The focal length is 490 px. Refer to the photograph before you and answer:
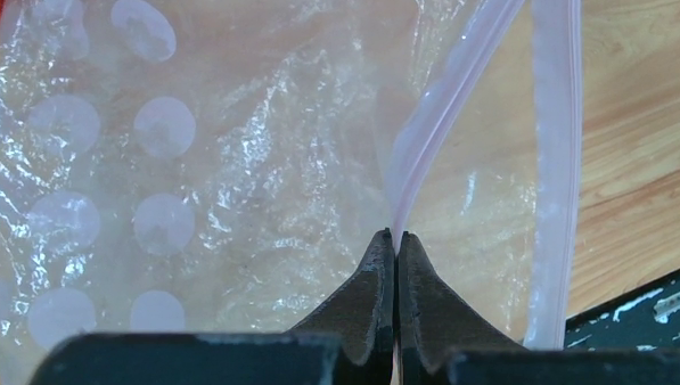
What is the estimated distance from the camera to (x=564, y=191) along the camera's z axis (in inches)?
13.15

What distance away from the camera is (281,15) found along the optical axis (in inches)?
13.45

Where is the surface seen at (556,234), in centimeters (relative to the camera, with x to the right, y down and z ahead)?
(15.3, 3.0, 33.3)

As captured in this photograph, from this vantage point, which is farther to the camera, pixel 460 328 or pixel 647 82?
pixel 647 82

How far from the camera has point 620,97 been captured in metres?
0.338

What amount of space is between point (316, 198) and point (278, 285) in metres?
0.063

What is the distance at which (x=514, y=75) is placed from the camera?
0.335 metres

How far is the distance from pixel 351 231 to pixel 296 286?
0.052 meters

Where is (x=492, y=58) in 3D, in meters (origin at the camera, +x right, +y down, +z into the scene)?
(0.108, -0.095, 0.337)

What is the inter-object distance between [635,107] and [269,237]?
0.280m

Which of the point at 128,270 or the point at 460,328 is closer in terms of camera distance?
the point at 460,328

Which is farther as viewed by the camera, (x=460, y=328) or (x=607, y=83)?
(x=607, y=83)

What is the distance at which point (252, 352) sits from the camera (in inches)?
1.38

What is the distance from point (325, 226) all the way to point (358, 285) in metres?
0.239

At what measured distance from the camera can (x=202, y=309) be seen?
335 millimetres

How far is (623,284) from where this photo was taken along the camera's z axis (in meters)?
0.335

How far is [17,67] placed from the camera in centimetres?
32.0

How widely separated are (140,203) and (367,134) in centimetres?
15.3

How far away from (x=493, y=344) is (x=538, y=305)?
0.954 ft

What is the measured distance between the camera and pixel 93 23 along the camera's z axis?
1.060ft

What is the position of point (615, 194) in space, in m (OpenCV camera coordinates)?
(0.201, 0.001, 0.336)
